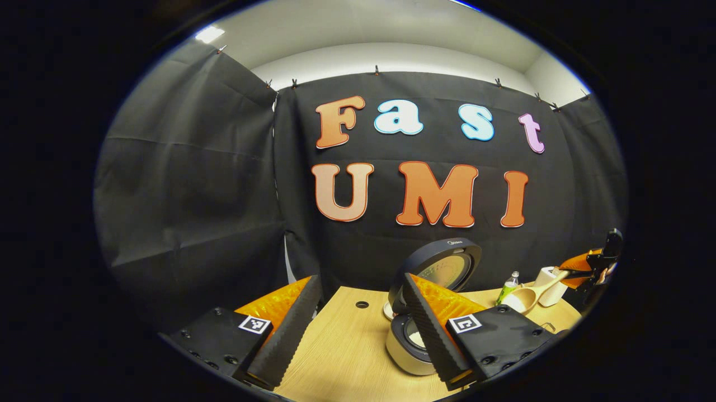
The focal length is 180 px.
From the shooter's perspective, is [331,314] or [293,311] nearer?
[293,311]

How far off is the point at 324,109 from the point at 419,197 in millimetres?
762

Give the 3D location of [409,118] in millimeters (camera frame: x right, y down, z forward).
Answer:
(259, -484, 762)

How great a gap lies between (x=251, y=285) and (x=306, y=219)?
1.761 feet

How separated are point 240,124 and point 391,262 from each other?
1115 mm

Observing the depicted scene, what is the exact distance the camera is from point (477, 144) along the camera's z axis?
2.206 feet

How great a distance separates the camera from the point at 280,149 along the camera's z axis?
0.970m

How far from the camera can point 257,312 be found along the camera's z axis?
0.079 metres

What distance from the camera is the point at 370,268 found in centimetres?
87.9

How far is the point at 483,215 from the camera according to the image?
0.686 meters

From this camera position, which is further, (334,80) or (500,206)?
(334,80)

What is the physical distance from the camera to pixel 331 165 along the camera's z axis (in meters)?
0.898

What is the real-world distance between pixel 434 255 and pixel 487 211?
59.1 centimetres

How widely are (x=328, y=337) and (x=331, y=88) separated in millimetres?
1390

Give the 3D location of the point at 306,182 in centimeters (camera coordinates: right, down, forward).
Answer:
(-29.2, -14.6, 100.2)

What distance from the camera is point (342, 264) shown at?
0.937m

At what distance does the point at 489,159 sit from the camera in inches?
26.06

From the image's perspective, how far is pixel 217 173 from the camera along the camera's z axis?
0.592 meters

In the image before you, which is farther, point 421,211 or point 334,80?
point 334,80

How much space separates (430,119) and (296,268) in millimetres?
1225

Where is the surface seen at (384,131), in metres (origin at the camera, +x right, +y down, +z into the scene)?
(0.131, -0.406, 0.802)

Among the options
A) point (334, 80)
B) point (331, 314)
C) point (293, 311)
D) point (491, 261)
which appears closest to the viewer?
point (293, 311)

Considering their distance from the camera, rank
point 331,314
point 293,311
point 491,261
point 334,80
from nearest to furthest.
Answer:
point 293,311 < point 331,314 < point 491,261 < point 334,80
